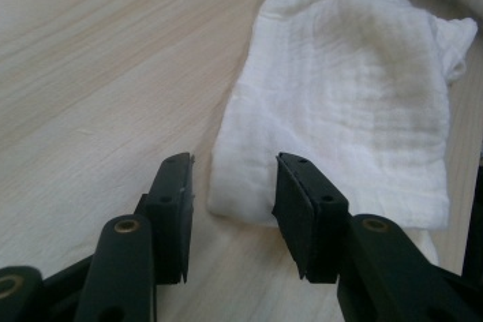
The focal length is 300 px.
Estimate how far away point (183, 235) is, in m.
0.077
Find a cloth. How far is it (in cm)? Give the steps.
Location: (340, 111)
Opposite edges: (232, 89), (448, 135)
Size in pixels = sqrt((448 - 232)^2 + (135 - 89)^2) = 221 px
Real size: about 10.1 cm
Depth = focal length * real size / size in pixels = 300 * 10.1 / 221 = 13.7 cm
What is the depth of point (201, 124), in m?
0.138
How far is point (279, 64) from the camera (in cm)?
16.2
